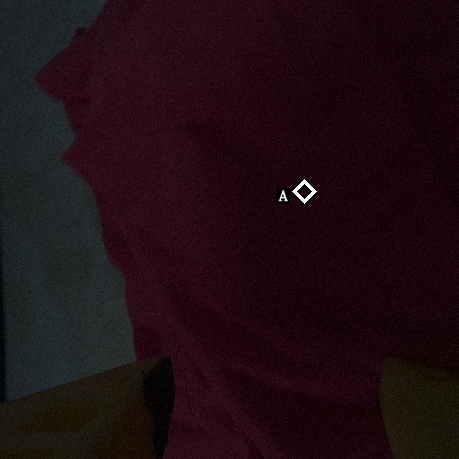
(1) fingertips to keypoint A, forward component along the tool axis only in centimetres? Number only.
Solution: 2
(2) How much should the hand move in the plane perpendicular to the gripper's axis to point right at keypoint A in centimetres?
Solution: right 1 / up 4
